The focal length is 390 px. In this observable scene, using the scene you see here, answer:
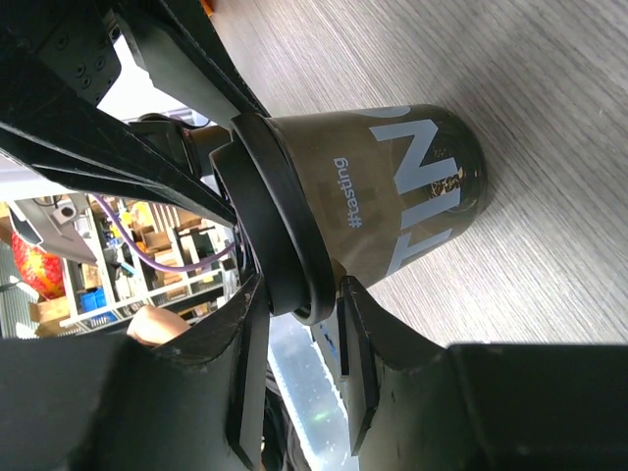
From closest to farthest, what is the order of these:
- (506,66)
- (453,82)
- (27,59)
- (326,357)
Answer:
(27,59) → (506,66) → (453,82) → (326,357)

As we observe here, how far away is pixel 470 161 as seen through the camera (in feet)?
0.534

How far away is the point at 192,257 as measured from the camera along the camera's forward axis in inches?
144.00

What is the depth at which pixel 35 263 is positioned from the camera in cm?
325.0

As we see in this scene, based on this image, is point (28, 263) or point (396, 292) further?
point (28, 263)

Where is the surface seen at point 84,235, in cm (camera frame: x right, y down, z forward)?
(-221.9, 0.9, 366.7)

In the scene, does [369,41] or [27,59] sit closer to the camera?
[27,59]

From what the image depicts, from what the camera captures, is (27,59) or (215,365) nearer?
(215,365)

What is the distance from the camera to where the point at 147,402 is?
0.158 ft

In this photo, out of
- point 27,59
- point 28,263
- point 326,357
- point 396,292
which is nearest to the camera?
point 27,59

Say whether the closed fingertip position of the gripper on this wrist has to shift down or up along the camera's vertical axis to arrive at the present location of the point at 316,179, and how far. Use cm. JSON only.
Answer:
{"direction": "up", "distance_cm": 3.7}

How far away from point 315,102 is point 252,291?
21.8 centimetres

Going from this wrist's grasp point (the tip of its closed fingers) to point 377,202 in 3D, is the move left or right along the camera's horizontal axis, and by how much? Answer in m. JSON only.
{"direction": "right", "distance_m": 0.025}

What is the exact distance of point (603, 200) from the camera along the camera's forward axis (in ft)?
0.422

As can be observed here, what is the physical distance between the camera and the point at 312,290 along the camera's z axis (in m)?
0.129

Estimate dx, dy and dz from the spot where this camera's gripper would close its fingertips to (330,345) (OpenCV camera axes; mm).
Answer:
(20, 110, 294)

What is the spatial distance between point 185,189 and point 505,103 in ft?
0.426

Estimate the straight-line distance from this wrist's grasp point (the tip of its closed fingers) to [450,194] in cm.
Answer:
6.8

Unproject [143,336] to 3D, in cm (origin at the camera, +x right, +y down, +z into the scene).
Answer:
(-45.6, 26.8, 101.5)

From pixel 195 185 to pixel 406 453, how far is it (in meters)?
0.119

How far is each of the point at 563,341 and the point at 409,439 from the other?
5.25 inches

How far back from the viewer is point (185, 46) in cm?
13.8

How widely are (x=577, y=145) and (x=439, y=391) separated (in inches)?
4.89

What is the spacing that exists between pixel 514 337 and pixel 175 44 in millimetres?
193

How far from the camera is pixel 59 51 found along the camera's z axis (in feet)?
0.434

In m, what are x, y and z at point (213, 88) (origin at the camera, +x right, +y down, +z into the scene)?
(-0.041, -0.058, 0.153)

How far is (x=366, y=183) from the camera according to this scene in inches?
5.40
